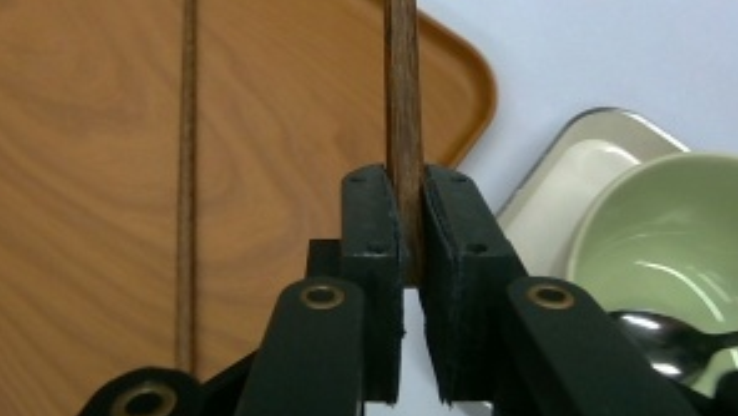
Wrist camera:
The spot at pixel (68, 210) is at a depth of 0.224 metres.
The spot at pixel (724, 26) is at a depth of 0.298 metres.
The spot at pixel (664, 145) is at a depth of 0.248 metres.
